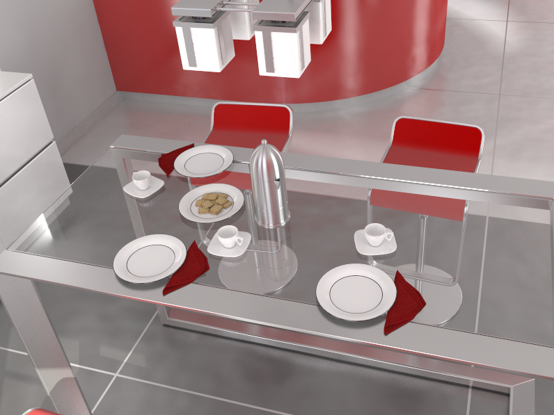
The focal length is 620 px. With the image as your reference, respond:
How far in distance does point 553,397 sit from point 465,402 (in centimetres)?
36

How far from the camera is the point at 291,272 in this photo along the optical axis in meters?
1.74

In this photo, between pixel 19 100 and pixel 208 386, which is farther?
pixel 19 100

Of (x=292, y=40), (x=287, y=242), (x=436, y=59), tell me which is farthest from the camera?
(x=436, y=59)

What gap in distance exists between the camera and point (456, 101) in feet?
14.8

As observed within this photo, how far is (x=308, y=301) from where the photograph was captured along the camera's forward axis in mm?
1651

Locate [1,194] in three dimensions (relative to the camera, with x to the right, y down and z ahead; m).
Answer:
(-1.42, -0.07, 3.24)

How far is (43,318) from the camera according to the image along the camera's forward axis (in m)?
2.09

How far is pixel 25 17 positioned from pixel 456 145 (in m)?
2.81

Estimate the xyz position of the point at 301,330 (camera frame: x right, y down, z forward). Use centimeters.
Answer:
(6, 31, 158)

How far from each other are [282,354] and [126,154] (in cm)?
113

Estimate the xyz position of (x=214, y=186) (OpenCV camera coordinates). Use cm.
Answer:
(-21, -7, 210)

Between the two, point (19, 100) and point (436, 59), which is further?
point (436, 59)

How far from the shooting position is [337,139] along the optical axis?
4.21m

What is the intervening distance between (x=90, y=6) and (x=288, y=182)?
3.05 meters

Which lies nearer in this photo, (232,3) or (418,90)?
(232,3)

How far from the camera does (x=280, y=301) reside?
1.66 meters

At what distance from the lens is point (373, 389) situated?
259 cm

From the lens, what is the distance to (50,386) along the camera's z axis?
2.23 metres

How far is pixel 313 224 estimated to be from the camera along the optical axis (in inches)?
75.2

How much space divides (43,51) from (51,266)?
2.65 metres

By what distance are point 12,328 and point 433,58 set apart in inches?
140

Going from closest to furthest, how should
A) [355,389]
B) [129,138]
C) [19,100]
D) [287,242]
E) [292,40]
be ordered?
1. [292,40]
2. [287,242]
3. [129,138]
4. [355,389]
5. [19,100]
